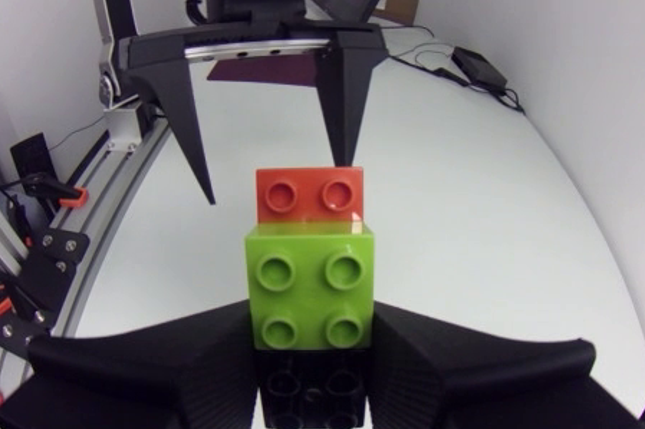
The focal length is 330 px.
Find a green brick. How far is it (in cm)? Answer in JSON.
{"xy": [309, 257], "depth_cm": 8.1}
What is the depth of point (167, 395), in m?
0.038
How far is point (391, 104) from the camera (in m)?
0.678
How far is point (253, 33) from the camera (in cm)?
15.5
